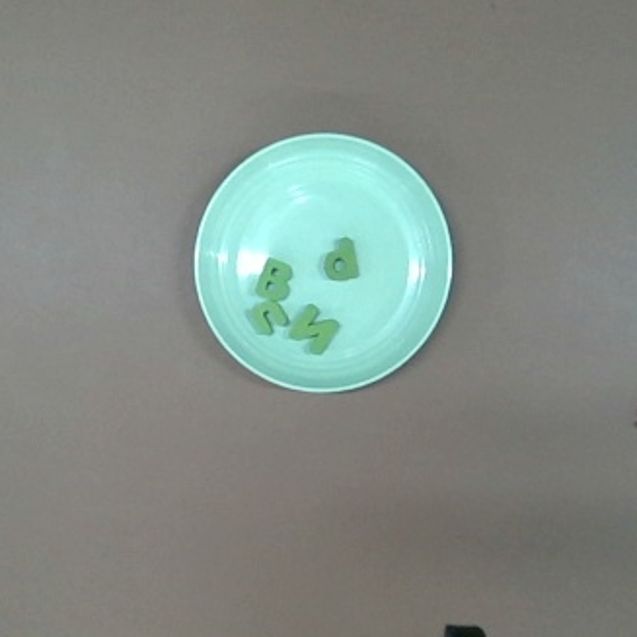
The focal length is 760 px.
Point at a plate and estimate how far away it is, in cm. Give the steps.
Location: (324, 242)
Edges: (195, 262), (450, 262)
Size in pixels = 450 - 195 = 255 px
True size ≈ 19.8 cm
Depth = focal length × true size / size in pixels = 760 × 19.8 / 255 = 59.0 cm
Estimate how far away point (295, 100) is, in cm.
59.8
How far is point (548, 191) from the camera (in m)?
0.60
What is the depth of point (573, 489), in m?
0.62
